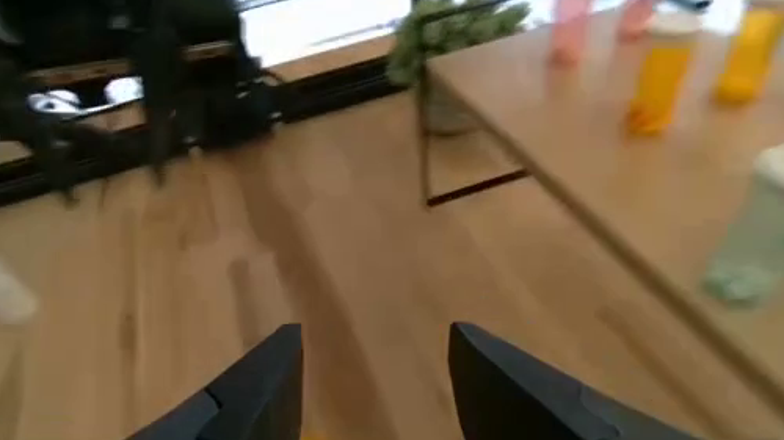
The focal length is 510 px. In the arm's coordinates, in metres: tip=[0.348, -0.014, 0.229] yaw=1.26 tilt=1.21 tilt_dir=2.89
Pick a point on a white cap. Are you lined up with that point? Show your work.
White cap: at (668, 25)
Spot straight below the gripper: below the image
Error right in the image ≈ 0.155 m
Error up in the image ≈ 0.197 m
Image right, in the arm's axes = (cos(yaw), sin(yaw)) = (cos(1.26), sin(1.26)) = (0.306, 0.952)
Image up, in the arm's axes = (-sin(yaw), cos(yaw)) = (-0.952, 0.306)
Move = error right × image right + error up × image up = 0.155 × (0.306, 0.952) + 0.197 × (-0.952, 0.306) = (-0.140, 0.208) m
Target = tip + move = (0.348, -0.014) + (-0.140, 0.208) = (0.208, 0.194) m
Length of the move = √((-0.140)² + 0.208²) = 0.251 m
Lined up (within 0.02 m)? 0.251 ≥ 0.02, so no
